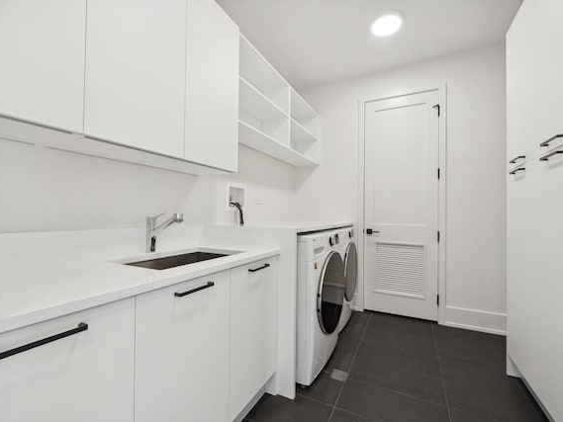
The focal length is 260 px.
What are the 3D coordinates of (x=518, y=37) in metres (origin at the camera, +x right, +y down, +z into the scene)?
(1.44, -1.05, 1.52)

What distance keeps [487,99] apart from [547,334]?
209 cm

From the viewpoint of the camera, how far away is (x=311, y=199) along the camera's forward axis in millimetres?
3124

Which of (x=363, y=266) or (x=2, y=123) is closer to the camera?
(x=2, y=123)

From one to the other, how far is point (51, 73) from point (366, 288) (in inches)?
113

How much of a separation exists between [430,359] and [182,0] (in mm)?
2701

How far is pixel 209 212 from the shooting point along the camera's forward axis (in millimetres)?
1935

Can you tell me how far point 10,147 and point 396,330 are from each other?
2.82 m

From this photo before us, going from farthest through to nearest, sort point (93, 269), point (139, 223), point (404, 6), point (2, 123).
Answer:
point (404, 6) > point (139, 223) > point (93, 269) > point (2, 123)

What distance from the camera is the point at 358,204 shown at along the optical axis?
9.33ft

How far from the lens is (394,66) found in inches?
106

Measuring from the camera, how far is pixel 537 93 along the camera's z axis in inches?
50.9

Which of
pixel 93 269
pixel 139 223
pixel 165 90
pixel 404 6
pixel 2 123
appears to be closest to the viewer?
pixel 2 123

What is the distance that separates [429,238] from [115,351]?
2642 millimetres

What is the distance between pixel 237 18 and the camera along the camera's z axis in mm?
2037

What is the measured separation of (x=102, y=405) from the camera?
707 millimetres

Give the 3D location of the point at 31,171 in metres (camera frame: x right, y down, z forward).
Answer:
(-1.01, -0.16, 1.07)

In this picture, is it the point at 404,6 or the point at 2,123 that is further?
the point at 404,6

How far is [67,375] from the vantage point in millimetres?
644

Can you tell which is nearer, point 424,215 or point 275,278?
point 275,278

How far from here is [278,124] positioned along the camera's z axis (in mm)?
2418

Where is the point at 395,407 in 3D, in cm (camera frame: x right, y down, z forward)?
(63, 108, 139)

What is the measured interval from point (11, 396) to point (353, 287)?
2.33 metres
